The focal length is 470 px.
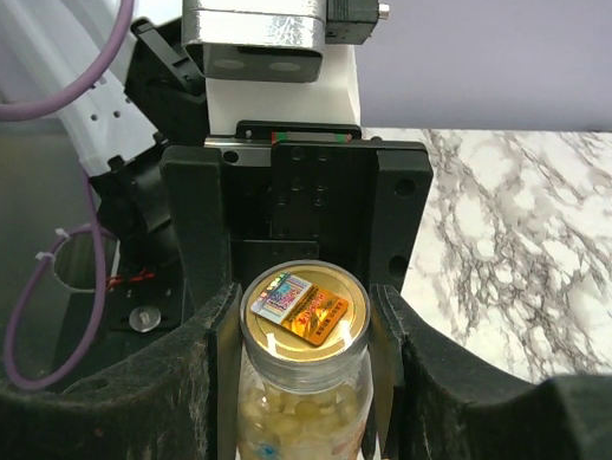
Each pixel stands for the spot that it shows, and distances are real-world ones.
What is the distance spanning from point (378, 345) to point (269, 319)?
0.03 metres

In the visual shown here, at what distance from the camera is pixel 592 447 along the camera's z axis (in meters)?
0.03

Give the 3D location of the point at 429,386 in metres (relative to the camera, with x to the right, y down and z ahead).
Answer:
(0.019, 0.024, 0.071)

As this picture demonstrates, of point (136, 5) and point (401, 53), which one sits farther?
point (401, 53)

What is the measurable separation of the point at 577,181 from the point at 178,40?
632 millimetres

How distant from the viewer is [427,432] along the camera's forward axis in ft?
0.24

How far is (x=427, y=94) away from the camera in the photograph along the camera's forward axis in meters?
0.74

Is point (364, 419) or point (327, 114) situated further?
point (327, 114)

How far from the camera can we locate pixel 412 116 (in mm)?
769

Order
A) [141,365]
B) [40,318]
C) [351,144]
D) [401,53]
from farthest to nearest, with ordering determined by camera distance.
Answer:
[401,53]
[40,318]
[351,144]
[141,365]

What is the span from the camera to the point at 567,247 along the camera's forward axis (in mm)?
588

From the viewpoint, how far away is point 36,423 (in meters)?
0.04

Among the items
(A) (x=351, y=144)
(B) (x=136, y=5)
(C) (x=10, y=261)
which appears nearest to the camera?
(A) (x=351, y=144)

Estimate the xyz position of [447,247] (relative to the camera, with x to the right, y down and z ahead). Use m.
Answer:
(0.176, 0.022, 0.571)

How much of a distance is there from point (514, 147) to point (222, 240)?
67.3cm

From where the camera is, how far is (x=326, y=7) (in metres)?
0.14

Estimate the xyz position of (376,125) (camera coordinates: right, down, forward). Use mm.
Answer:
(118, -174, 776)

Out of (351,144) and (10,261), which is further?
(10,261)

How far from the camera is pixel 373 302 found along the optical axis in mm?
134

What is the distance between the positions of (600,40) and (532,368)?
0.54 m

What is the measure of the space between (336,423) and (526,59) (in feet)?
2.41

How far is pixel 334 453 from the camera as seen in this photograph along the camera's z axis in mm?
155

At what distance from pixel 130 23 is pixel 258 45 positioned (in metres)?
0.17
